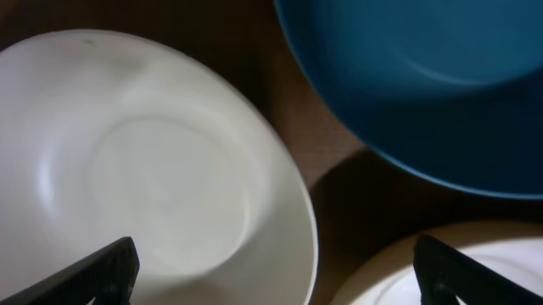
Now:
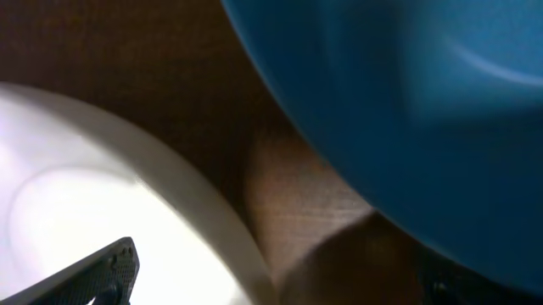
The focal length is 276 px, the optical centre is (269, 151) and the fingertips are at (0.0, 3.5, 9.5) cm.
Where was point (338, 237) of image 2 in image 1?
[340, 168]
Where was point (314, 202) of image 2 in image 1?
[324, 142]
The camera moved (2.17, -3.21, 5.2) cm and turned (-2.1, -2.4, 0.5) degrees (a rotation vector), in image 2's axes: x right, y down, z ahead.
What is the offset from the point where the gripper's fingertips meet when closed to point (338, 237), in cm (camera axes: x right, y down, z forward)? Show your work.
Match in image 1: (340, 168)
Lens distortion: small
Without the rotation = (340, 168) rotated by (2.1, 2.4, -0.5) degrees = (352, 157)
Shift in y = 157 - 237 = -80 px
Pixels from centre = 157 - 151 = 6 px
Depth = (focal length * move down - pixels from centre * move ahead) / shift = (276 * (-3.21) - 6 * 5.2) / (-80) = (-885.96 - 31.2) / (-80) = -917.16 / (-80) = 11.5 cm
Right of the camera = (x - centre x) * depth / focal length = (338 - 269) * 11.5 / 276 = 2.9 cm
Down from the camera = (y - centre y) * depth / focal length = (237 - 151) * 11.5 / 276 = 3.6 cm
From the fingertips = (right, down, depth) - fingertips = (2.9, 3.6, 11.5) - (0.0, 3.5, 9.5) = (2.9, 0.1, 2.0) cm
Would closing now pinch that exact spot? no
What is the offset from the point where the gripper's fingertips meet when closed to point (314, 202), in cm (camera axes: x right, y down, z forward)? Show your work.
Match in image 1: (324, 142)
Lens distortion: small
Without the rotation = (324, 142) rotated by (2.1, 2.4, -0.5) degrees = (336, 131)
Shift in y = 131 - 202 = -71 px
Pixels from centre = 131 - 151 = -20 px
Depth = (focal length * move down - pixels from centre * move ahead) / shift = (276 * (-3.21) - (-20) * 5.2) / (-71) = (-885.96 - (-104)) / (-71) = -781.96 / (-71) = 11.0 cm
Right of the camera = (x - centre x) * depth / focal length = (314 - 269) * 11.0 / 276 = 1.8 cm
Down from the camera = (y - centre y) * depth / focal length = (202 - 151) * 11.0 / 276 = 2.0 cm
From the fingertips = (right, down, depth) - fingertips = (1.8, 2.0, 11.0) - (0.0, 3.5, 9.5) = (1.8, -1.5, 1.5) cm
Would closing now pinch that exact spot? no
